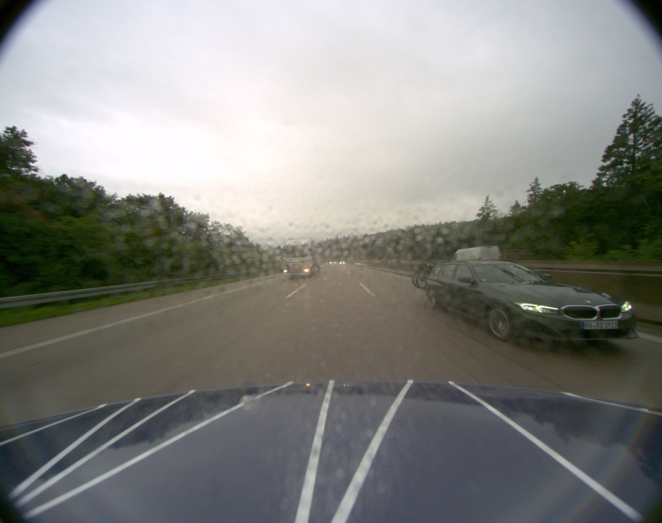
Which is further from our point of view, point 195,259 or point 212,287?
point 195,259

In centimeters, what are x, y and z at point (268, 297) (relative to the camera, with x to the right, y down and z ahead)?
(-308, 160, 1123)

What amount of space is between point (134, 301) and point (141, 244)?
717cm

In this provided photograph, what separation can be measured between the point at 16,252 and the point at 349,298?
48.0ft

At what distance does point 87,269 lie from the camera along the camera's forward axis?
12669mm

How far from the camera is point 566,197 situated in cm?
4913

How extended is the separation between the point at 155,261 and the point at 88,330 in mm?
11464

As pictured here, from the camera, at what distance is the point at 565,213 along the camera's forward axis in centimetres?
4521

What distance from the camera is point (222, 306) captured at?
9220 mm

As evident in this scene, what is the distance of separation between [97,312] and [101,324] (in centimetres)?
272

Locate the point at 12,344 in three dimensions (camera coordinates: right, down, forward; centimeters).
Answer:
(-731, 183, 531)

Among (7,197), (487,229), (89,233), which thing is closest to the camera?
(7,197)

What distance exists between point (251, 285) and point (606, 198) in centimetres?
7568

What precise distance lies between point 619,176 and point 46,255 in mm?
76980

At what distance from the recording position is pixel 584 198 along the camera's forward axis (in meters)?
57.5

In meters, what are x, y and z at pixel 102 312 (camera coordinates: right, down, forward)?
(-8.57, 1.82, 8.68)

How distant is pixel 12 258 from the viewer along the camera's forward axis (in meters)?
9.85

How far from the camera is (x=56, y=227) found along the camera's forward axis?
443 inches

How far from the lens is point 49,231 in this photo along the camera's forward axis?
11.1m

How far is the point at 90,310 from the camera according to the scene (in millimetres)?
8965

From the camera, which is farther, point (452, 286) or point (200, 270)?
point (200, 270)

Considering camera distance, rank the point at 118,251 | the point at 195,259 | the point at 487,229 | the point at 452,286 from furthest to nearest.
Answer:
the point at 487,229 > the point at 195,259 > the point at 118,251 > the point at 452,286

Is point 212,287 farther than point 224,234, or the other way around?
point 224,234
